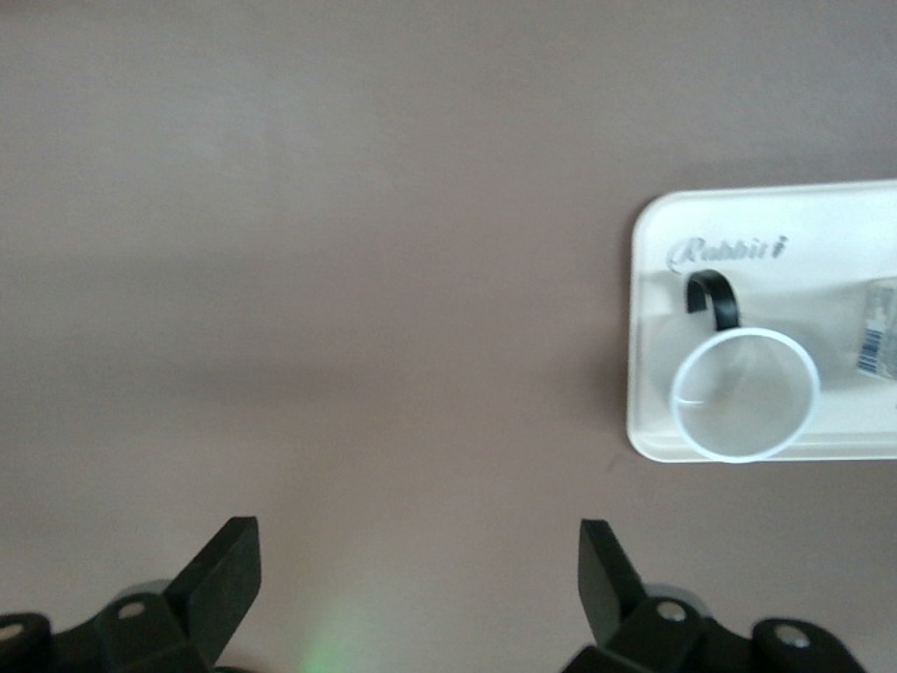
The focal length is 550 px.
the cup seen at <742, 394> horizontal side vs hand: right
